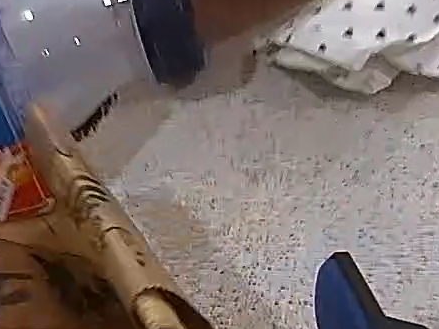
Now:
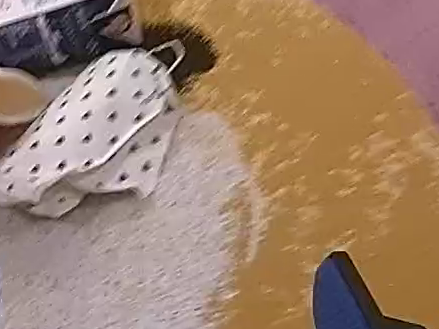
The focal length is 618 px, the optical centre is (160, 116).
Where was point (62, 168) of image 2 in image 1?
[382, 38]
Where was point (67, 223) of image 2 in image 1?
[372, 106]
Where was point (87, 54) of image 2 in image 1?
out of view
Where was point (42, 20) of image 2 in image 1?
out of view
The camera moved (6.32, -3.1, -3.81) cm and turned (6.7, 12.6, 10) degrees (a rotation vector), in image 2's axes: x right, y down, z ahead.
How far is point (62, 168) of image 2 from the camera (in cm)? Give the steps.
Match in image 1: (382, 38)
Lens distortion: too large to triangulate
Estimated depth ≈ 24.1 cm
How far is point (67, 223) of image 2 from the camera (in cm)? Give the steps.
Match in image 1: (372, 106)
Lens distortion: too large to triangulate
Estimated depth ≈ 24.4 cm
